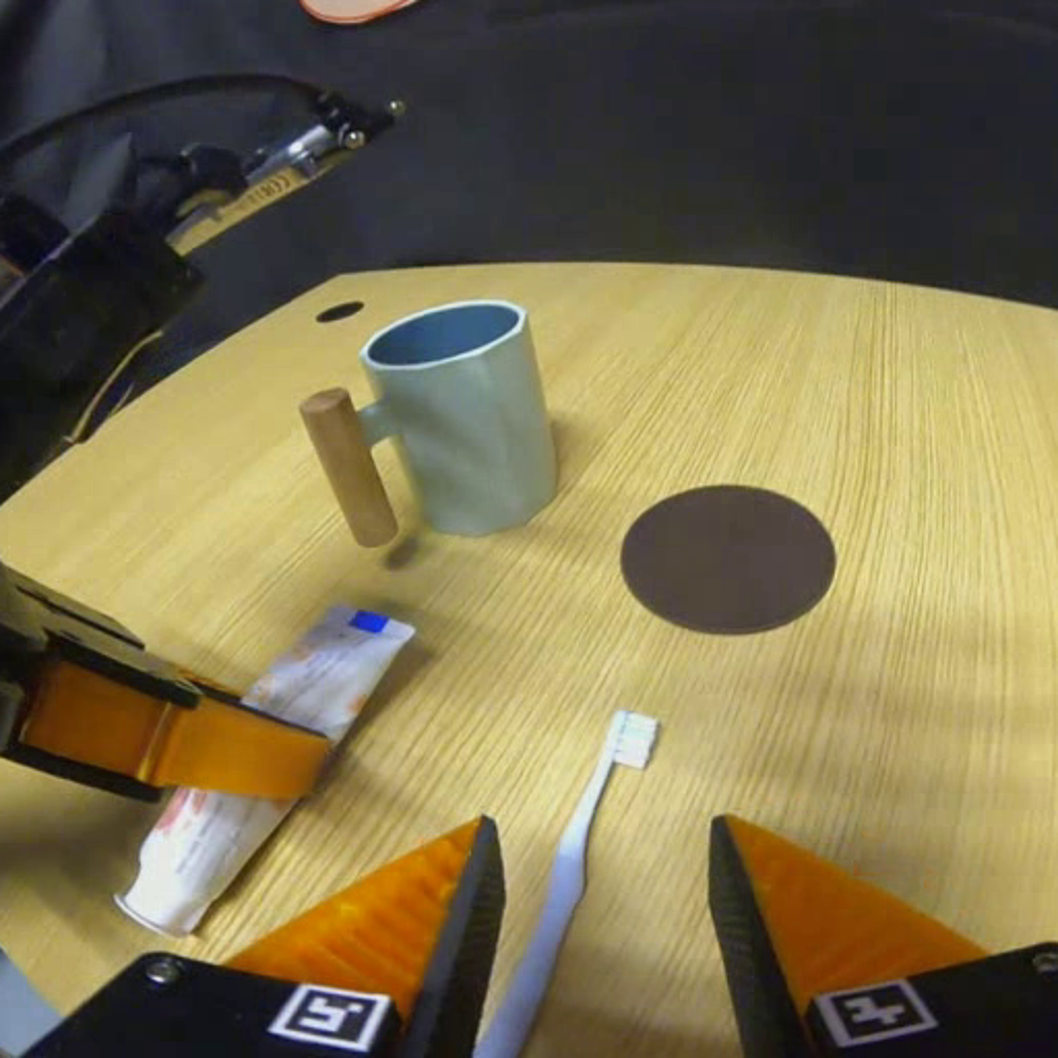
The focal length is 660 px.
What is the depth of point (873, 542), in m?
0.293
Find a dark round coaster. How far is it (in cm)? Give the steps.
Position in the image: (730, 552)
Edges: (620, 559), (833, 559)
Apparent size = 833 − 620 = 213 px
Physical size ≈ 9.7 cm
Distance from the camera = focal length × physical size ÷ apparent size = 660 × 9.7 ÷ 213 = 30.1 cm
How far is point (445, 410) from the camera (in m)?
0.278
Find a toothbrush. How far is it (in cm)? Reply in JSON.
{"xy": [631, 732], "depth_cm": 22.8}
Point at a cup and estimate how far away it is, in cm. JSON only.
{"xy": [455, 377], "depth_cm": 26.7}
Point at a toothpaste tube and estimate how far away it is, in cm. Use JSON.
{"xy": [317, 680], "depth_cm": 23.5}
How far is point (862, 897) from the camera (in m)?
0.097
